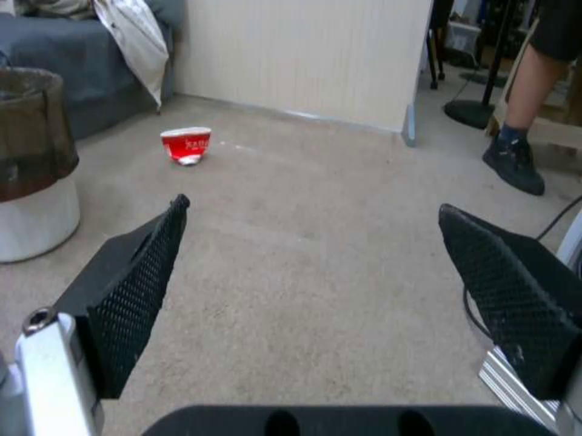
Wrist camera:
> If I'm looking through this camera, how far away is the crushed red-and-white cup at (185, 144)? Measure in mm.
Approx. 954 mm
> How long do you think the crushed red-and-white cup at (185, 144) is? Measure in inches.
Approx. 5.4 in
